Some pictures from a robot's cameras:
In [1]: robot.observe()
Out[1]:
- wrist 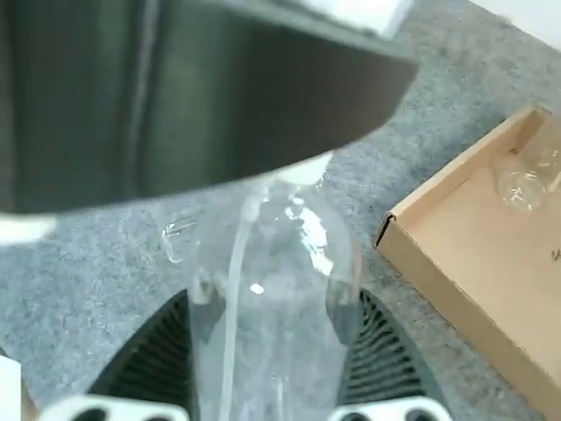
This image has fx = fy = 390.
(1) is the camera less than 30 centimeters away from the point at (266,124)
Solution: Yes
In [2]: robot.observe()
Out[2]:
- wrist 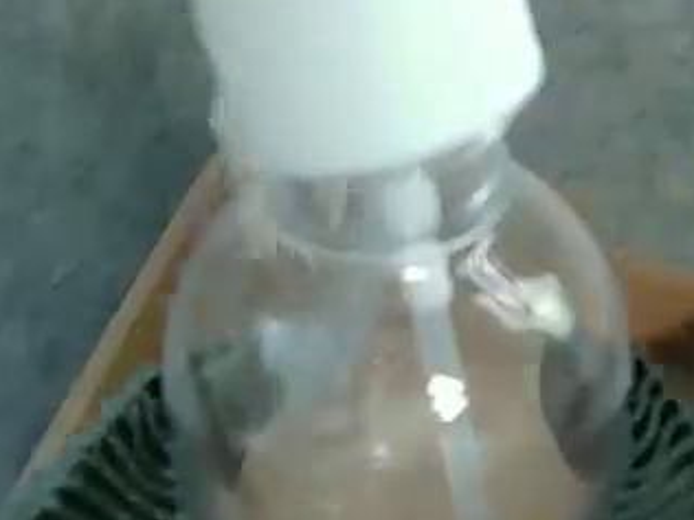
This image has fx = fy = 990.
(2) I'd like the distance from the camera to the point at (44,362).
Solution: 29.8 centimeters
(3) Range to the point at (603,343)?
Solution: 10.0 centimeters
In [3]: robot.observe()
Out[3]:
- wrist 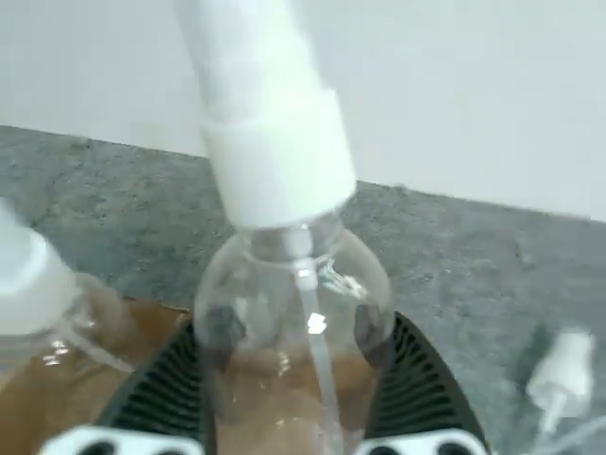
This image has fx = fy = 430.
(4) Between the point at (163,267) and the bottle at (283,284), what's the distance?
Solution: 18.4 centimeters
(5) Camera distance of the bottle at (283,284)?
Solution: 8.6 centimeters
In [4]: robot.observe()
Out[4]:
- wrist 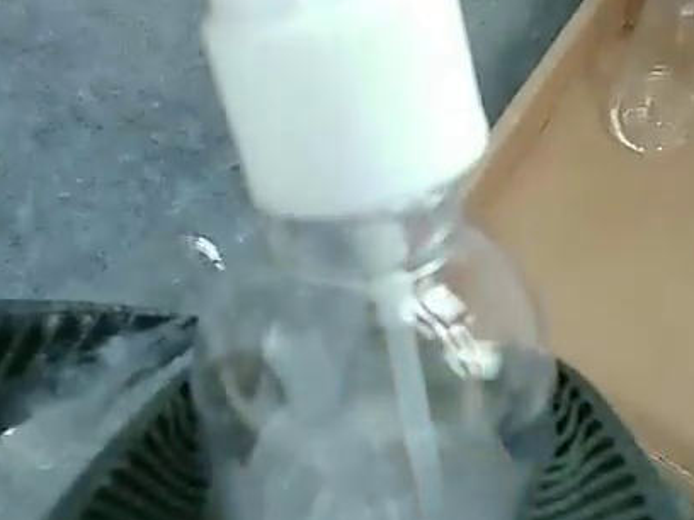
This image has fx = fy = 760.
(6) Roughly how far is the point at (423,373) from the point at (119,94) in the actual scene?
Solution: 26.2 centimeters
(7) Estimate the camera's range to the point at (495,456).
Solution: 9.6 centimeters
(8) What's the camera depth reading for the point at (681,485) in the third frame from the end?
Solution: 9.5 centimeters
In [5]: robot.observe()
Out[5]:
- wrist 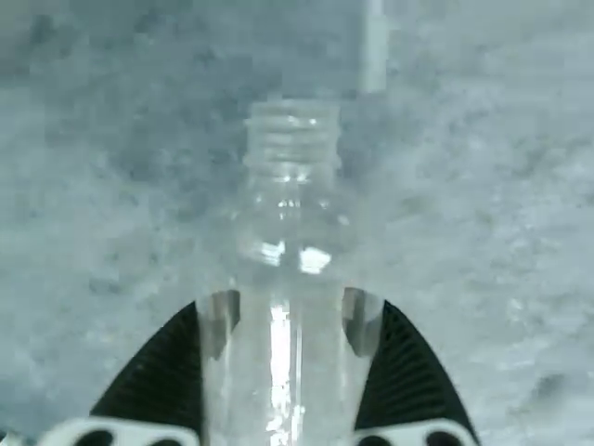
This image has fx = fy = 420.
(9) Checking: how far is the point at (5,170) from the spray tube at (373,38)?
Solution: 11.8 centimeters
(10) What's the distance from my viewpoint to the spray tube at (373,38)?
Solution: 10.0 centimeters
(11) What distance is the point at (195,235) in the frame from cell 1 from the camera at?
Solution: 25.8 centimeters
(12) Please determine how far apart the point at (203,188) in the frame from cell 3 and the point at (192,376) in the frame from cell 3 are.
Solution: 21.9 centimeters
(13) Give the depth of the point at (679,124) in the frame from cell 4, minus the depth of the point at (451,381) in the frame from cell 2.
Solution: 17.9 centimeters
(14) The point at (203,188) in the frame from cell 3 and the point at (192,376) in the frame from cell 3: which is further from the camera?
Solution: The point at (203,188) in the frame from cell 3
